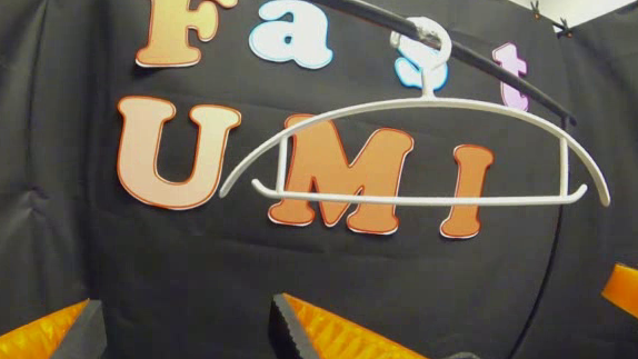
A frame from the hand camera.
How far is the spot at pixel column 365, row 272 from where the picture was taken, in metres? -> Roughly 0.858 m from the viewpoint.
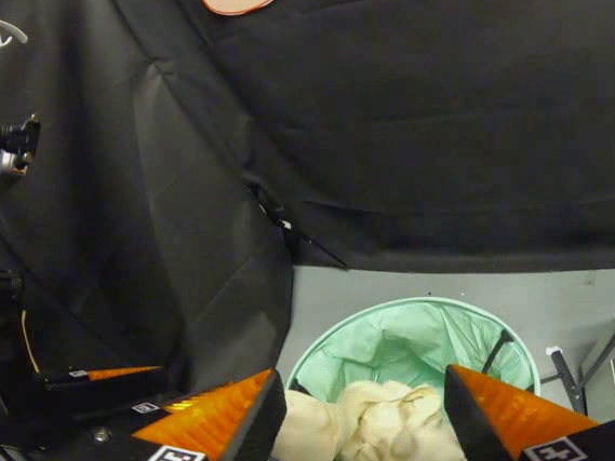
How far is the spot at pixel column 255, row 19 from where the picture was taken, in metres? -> Roughly 0.703 m from the viewpoint.
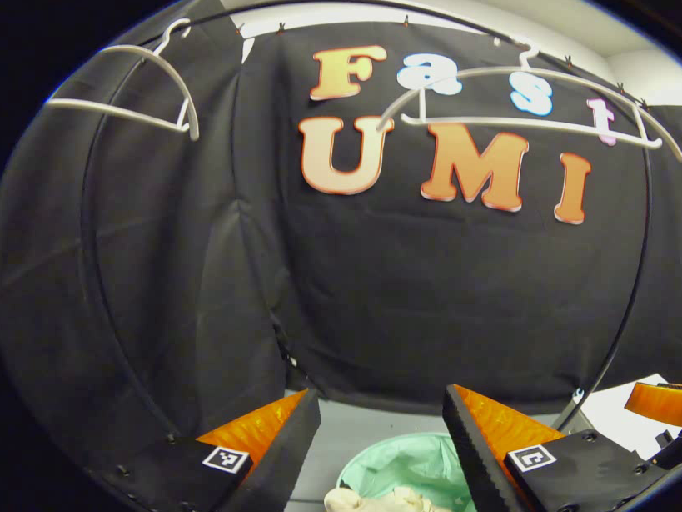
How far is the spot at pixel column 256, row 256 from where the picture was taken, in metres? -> Roughly 0.936 m from the viewpoint.
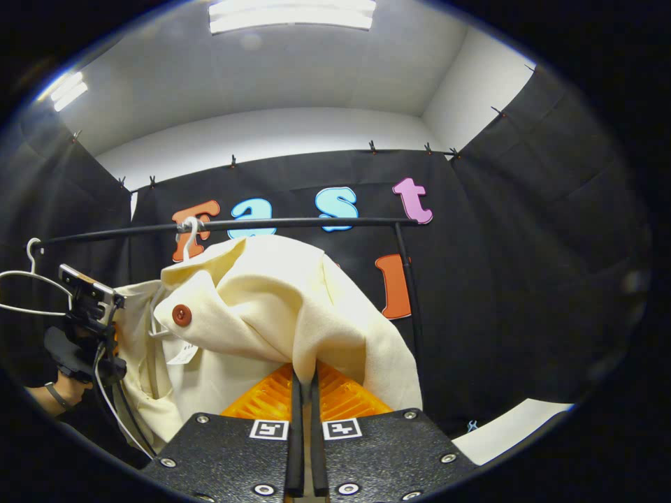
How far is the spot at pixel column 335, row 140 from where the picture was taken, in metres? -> Roughly 1.796 m from the viewpoint.
